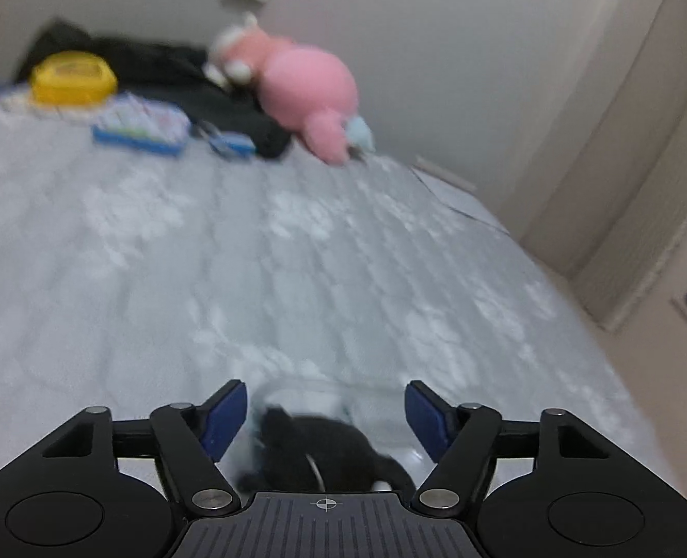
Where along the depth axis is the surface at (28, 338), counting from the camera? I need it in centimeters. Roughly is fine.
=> 21 centimeters or so.
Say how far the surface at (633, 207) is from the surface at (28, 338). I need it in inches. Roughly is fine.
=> My estimate is 80 inches.
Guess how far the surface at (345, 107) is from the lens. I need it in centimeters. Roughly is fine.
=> That's 86 centimeters.
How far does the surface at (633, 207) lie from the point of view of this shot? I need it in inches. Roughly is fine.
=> Close to 56 inches.
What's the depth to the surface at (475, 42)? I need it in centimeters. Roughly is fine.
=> It's about 103 centimeters away.
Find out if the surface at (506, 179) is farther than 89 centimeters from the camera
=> yes
